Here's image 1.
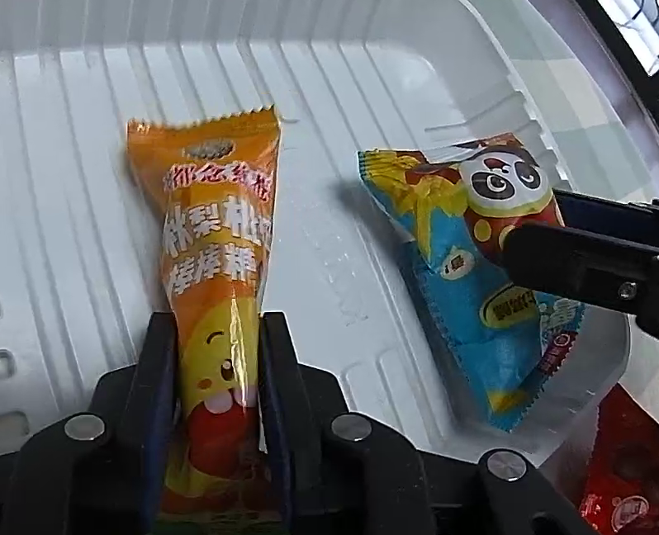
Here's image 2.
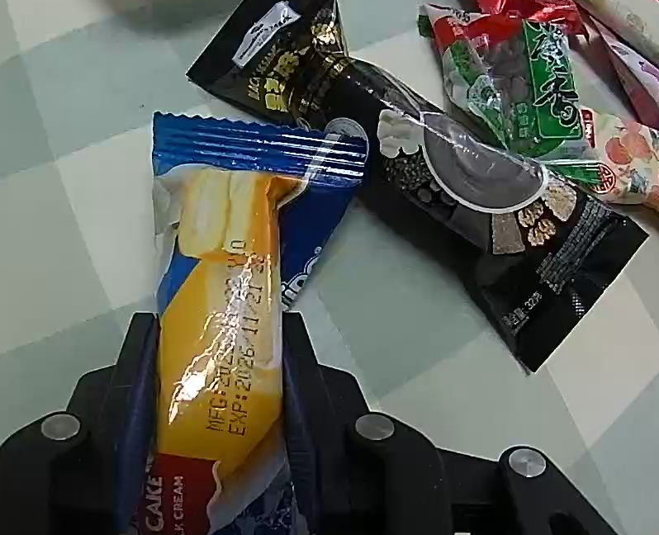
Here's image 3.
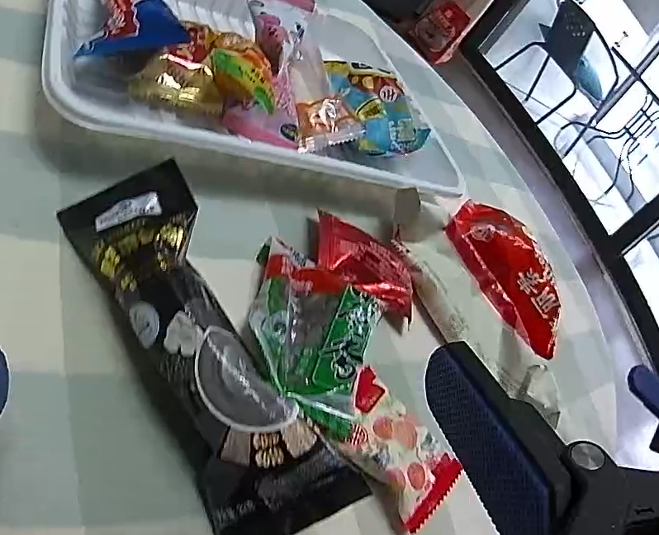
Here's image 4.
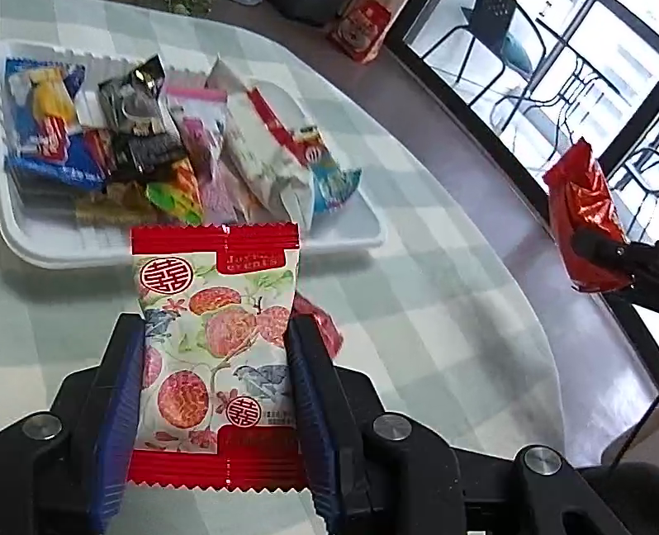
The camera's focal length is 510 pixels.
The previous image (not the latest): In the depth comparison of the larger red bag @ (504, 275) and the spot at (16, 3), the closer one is the spot at (16, 3).
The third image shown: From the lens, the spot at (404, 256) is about 28.7cm away.
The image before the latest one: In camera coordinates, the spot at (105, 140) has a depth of 21.8cm.
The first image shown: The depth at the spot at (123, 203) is 13.9cm.
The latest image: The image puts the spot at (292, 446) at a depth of 10.6cm.
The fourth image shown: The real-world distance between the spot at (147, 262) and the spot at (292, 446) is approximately 5.6cm.
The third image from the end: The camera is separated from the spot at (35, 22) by 15.9cm.
